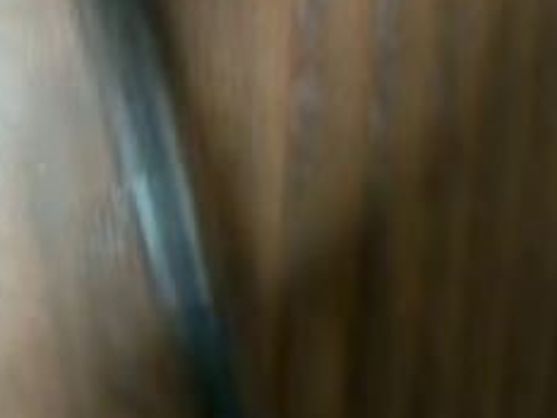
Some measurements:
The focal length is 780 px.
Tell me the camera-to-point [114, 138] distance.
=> Approx. 79 millimeters.
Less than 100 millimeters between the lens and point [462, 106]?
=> Yes.
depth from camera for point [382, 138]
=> Approx. 84 millimeters.
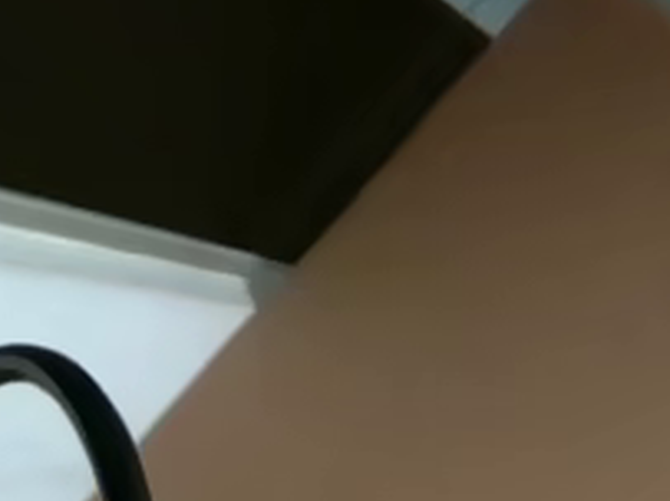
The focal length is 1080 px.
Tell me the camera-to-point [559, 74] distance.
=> Approx. 915 millimeters.
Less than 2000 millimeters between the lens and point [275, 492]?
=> Yes.
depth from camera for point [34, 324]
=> Approx. 743 millimeters.
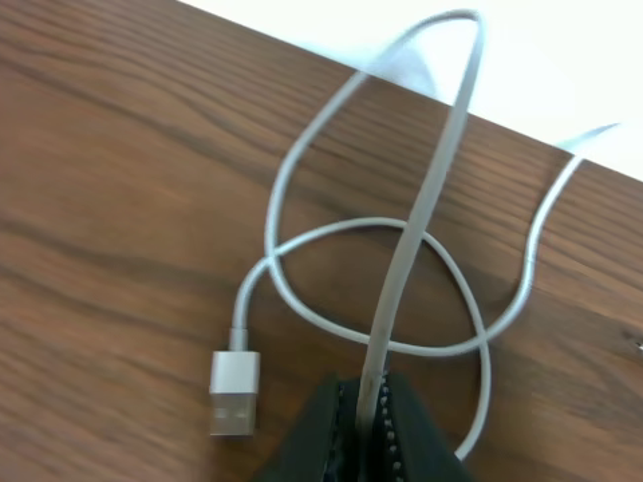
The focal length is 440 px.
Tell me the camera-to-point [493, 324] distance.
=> Approx. 163 millimeters.
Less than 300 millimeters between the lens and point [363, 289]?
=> Yes.
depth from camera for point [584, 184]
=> Approx. 194 millimeters.
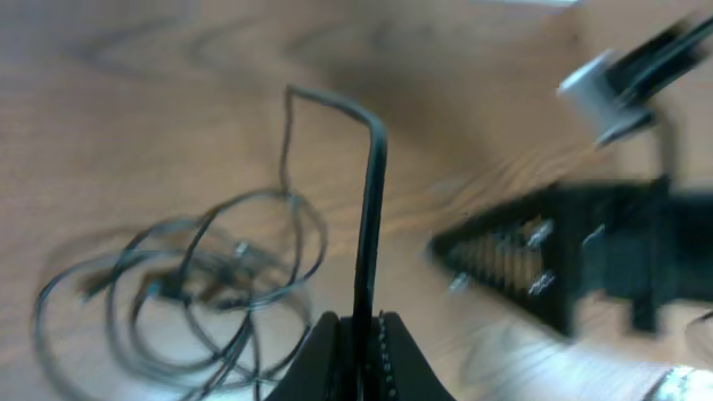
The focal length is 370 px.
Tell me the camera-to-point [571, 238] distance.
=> Approx. 148 millimeters.
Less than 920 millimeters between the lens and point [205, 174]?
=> Yes.
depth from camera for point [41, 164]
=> Approx. 309 millimeters.
